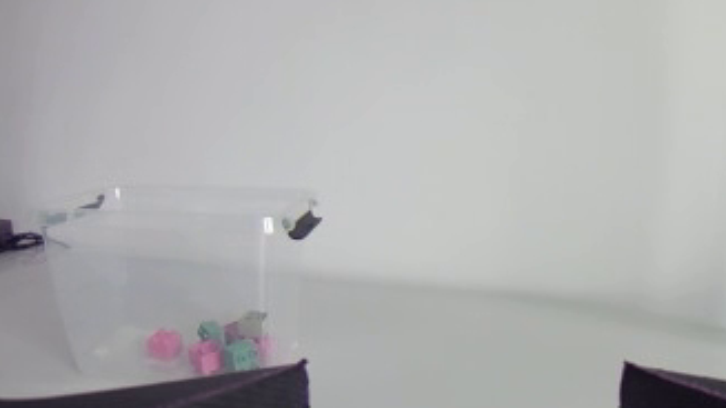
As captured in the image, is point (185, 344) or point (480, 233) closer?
point (185, 344)

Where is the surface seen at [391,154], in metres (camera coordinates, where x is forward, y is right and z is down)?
(0.800, 0.045, -0.079)

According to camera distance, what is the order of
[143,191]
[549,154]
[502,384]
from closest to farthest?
[502,384]
[143,191]
[549,154]

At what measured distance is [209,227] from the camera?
40.2 centimetres

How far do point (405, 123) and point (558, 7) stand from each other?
0.303 metres

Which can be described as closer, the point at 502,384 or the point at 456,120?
the point at 502,384

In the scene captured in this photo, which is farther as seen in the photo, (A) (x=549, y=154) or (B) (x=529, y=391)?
(A) (x=549, y=154)

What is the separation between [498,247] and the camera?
77.4 cm

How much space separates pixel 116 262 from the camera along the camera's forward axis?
16.95 inches

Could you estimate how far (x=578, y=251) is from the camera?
74.1 centimetres

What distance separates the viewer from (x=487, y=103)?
0.749 metres

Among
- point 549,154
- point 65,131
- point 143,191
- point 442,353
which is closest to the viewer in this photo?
point 442,353

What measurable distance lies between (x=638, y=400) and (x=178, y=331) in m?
0.428

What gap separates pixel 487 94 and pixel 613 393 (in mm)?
481

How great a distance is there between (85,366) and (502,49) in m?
0.706

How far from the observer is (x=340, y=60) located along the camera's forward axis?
80.2cm

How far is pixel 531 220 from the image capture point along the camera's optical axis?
2.477 feet

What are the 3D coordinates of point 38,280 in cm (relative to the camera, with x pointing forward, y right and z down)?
(76.8, -59.4, 11.8)

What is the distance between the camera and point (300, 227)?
45.4 centimetres

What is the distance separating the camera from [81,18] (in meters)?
0.942

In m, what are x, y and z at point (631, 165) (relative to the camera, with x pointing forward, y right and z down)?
(0.701, 0.410, -0.067)

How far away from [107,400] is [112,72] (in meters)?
1.034

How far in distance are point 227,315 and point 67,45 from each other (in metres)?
0.893
